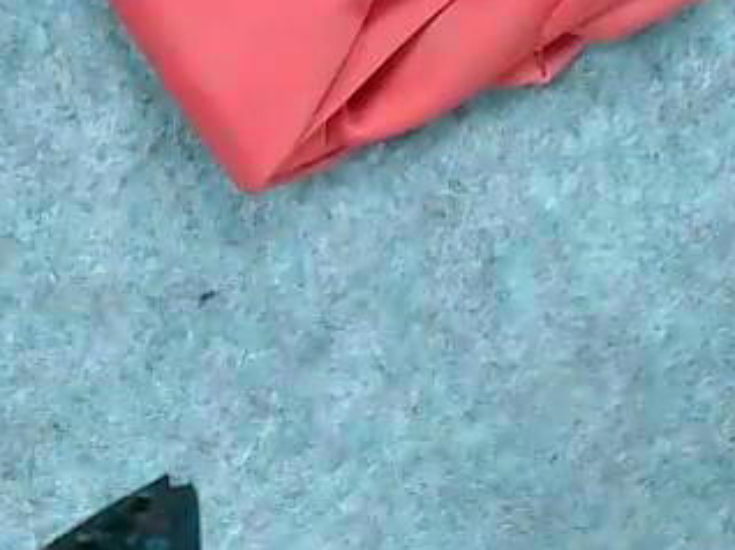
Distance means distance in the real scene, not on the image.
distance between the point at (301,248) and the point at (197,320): 0.030 metres
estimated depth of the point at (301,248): 0.249 metres
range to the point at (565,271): 0.264 metres
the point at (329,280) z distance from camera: 0.253 metres
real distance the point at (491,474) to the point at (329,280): 0.069 metres
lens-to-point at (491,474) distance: 0.274 metres
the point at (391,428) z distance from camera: 0.265 metres
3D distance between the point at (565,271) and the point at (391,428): 0.057 metres
